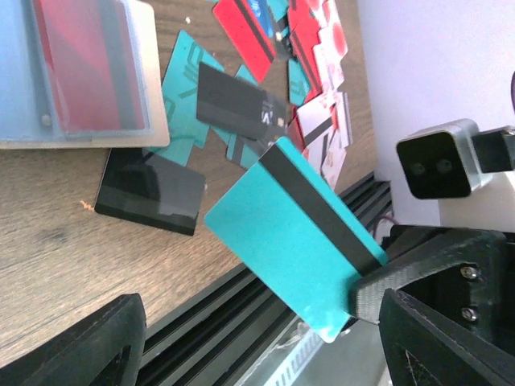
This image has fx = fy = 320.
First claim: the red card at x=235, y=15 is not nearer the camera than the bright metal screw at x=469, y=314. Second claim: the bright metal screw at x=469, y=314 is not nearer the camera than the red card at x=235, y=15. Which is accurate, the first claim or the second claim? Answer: the first claim
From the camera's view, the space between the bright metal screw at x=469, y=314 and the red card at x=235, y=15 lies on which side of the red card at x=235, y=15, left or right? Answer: right
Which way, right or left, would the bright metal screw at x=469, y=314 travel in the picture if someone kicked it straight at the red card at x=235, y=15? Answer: left
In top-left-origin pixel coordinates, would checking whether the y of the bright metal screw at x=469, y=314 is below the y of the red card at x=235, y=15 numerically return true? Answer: no
